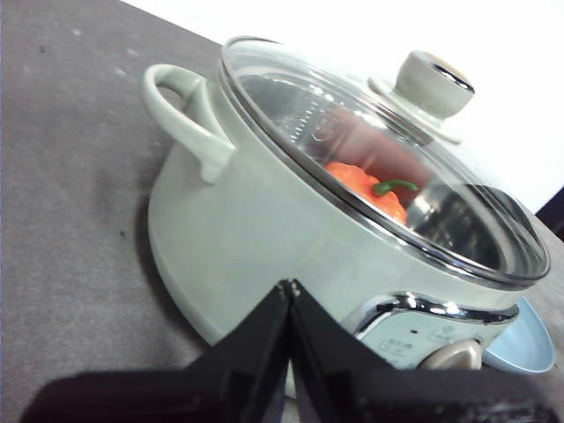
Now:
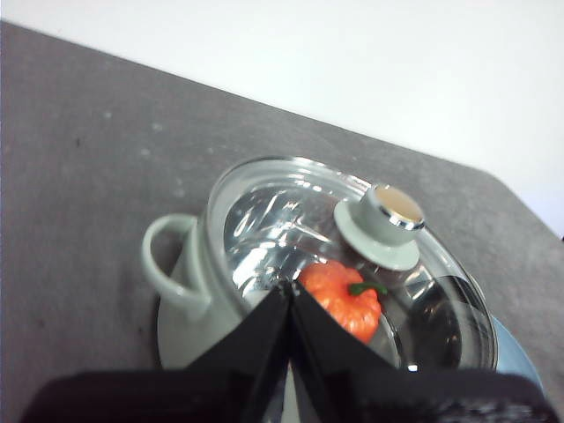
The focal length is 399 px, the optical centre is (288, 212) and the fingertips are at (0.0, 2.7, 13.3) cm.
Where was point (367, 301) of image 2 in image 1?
[390, 201]
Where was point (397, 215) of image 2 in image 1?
[452, 73]
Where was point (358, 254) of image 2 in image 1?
[398, 125]
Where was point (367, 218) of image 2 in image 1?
[413, 80]
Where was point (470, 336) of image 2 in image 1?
[507, 245]
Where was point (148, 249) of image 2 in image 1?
[152, 82]
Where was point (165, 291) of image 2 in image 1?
[178, 127]
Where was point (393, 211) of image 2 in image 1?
[447, 69]
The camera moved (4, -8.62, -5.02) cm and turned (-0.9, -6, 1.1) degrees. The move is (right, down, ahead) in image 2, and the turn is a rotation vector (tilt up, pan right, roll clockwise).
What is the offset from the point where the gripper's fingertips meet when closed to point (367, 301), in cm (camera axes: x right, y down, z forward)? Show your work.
In image 1: (390, 201)
Lens distortion: small
With the camera's turn undone = (390, 201) rotated by (0.9, 6, -1.1) degrees = (436, 192)
Parallax in y = 192 - 301 = -109 px
Pixels from centre = 192 - 212 = -20 px
Depth = (focal length × move down - pixels from centre × move ahead) / parallax = (399 × (-8.62) - (-20) × (-5.02)) / (-109) = (-3439.38 - 100.4) / (-109) = -3539.78 / (-109) = 32.5 cm
Right of the camera = (x - centre x) × depth / focal length = (367 - 288) × 32.5 / 399 = 6.4 cm
Down from the camera = (y - centre y) × depth / focal length = (301 - 212) × 32.5 / 399 = 7.2 cm
From the fingertips = (right, down, depth) - fingertips = (6.4, 7.2, 32.5) - (0.0, 2.7, 13.3) = (6.4, 4.5, 19.2) cm
Between the fingers? no
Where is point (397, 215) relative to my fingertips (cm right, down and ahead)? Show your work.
In image 1: (452, 73)
Lens distortion: small
With the camera's turn undone = (452, 73) rotated by (0.9, 6, -1.1) degrees = (501, 55)
Parallax in y = 55 - 215 = -160 px
Pixels from centre = 55 - 212 = -157 px
Depth = (focal length × move down - pixels from centre × move ahead) / parallax = (399 × (-8.62) - (-157) × (-5.02)) / (-160) = (-3439.38 - 788.14) / (-160) = -4227.52 / (-160) = 26.4 cm
Right of the camera = (x - centre x) × depth / focal length = (397 - 288) × 26.4 / 399 = 7.2 cm
Down from the camera = (y - centre y) × depth / focal length = (215 - 212) × 26.4 / 399 = 0.2 cm
From the fingertips = (right, down, depth) - fingertips = (7.2, 0.2, 26.4) - (0.0, 2.7, 13.3) = (7.2, -2.5, 13.1) cm
Between the fingers? no
